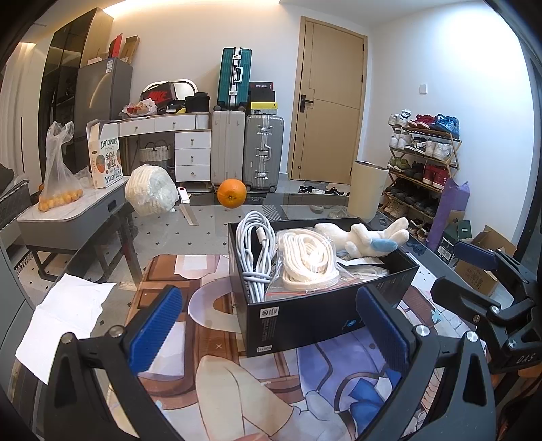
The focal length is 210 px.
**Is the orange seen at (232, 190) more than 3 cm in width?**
yes

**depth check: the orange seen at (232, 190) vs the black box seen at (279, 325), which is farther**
the orange

